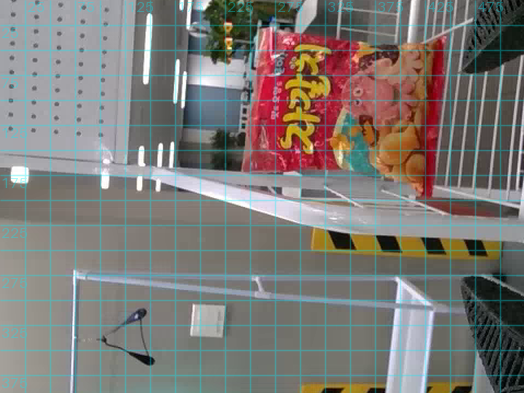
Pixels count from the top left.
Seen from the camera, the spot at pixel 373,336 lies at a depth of 1.70 m.
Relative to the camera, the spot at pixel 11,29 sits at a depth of 0.50 m.
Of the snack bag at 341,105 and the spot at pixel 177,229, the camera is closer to the snack bag at 341,105.
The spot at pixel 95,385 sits 1.62 m from the camera.
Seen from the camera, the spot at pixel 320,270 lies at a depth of 1.64 m.
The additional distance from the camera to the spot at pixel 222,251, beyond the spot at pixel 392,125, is 1.15 m.
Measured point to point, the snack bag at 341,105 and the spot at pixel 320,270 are 1.25 m apart.
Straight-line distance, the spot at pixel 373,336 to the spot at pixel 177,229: 0.87 m.
